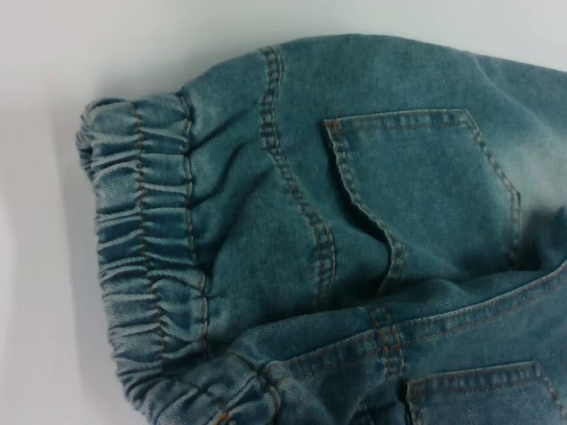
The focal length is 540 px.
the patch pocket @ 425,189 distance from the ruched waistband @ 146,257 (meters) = 0.17
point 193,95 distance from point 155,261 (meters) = 0.07
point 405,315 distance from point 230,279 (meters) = 0.08
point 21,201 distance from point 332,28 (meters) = 0.19
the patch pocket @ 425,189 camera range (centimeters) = 31
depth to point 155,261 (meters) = 0.21
